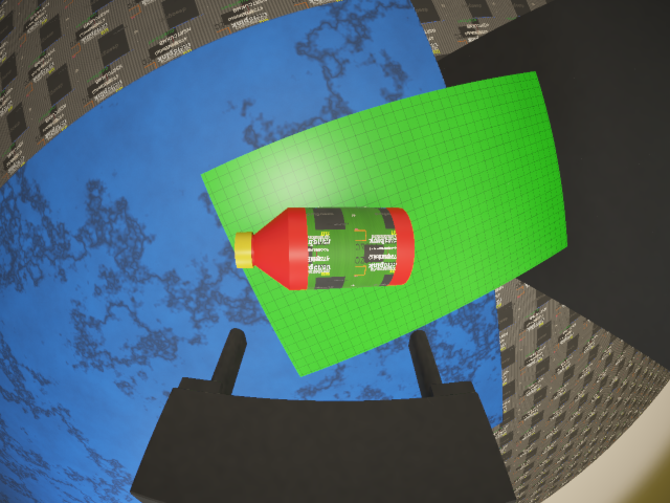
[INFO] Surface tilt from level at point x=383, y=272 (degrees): 23 deg
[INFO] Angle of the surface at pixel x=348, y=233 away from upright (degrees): 57 deg
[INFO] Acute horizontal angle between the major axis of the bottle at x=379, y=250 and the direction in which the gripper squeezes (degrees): 1 deg
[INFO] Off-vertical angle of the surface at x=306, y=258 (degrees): 87 deg
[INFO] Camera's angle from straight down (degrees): 18 deg
